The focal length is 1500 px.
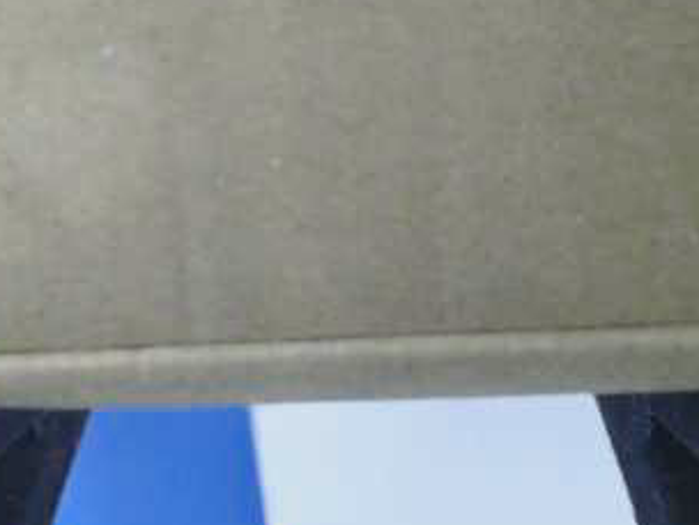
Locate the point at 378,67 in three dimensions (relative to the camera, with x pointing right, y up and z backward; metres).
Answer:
(0.002, 0.012, -0.095)

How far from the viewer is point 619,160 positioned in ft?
0.323

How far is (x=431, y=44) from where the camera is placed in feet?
0.310

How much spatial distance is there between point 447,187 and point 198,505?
0.219 meters

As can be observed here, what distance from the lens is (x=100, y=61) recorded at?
0.314 feet

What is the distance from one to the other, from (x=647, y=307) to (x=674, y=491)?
0.113 feet

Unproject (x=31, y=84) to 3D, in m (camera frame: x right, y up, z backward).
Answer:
(-0.021, 0.012, -0.096)

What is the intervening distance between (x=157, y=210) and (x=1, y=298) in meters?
0.013

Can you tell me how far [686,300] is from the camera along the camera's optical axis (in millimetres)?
104

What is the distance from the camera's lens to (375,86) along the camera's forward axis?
96 millimetres

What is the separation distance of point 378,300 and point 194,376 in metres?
0.014

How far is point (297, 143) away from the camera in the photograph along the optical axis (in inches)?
3.87

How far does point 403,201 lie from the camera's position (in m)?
0.100

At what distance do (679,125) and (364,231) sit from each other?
0.072 ft

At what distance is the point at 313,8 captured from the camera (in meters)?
0.093

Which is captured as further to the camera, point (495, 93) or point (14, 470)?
point (14, 470)

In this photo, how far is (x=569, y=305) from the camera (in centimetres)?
10.4

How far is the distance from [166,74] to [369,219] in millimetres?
17

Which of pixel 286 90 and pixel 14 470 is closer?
pixel 286 90

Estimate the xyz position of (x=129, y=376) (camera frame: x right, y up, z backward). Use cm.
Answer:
(-1.6, -0.8, -10.6)

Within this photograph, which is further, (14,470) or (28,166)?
(14,470)
